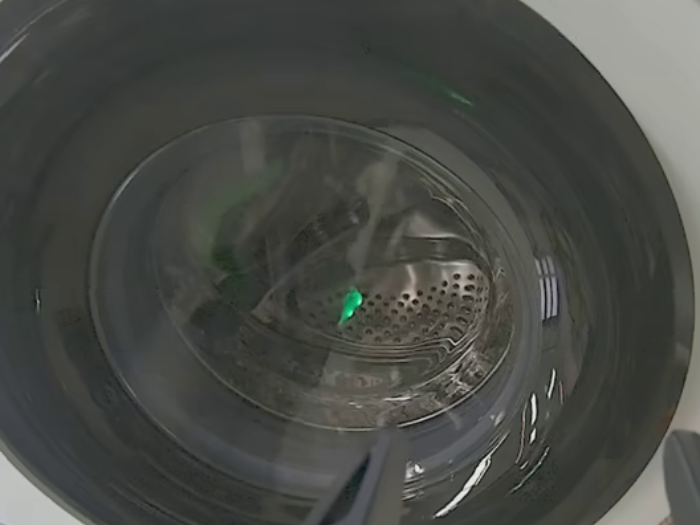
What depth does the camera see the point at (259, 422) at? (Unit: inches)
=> About 20 inches.
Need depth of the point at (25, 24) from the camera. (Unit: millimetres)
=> About 373 millimetres.
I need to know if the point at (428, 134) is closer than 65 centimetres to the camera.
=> Yes
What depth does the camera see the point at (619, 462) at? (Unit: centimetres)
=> I'd estimate 41 centimetres.
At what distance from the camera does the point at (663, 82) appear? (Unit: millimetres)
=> The camera is 341 millimetres from the point at (663, 82).
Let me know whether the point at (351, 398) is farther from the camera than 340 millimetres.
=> Yes
